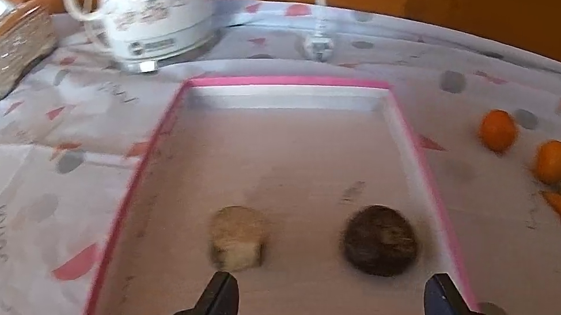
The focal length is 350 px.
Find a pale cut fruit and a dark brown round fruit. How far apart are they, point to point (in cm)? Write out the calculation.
Pale cut fruit: pixel (239, 236), depth ≈ 17.9 cm
Dark brown round fruit: pixel (379, 241), depth ≈ 18.5 cm
Offset in the image plane ≈ 7.4 cm
Depth offset = 18.5 − 17.9 = 0.6 cm
Distance = √(offset in the image plane² + depth offset²) = √(7.4² + 0.6²) = 7.4 cm
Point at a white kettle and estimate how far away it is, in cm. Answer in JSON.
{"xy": [158, 12], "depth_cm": 32.1}
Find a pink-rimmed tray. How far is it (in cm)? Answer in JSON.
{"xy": [403, 131], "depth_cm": 26.3}
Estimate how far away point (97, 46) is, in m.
0.404
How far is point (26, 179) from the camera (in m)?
0.225
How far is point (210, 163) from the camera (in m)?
0.251
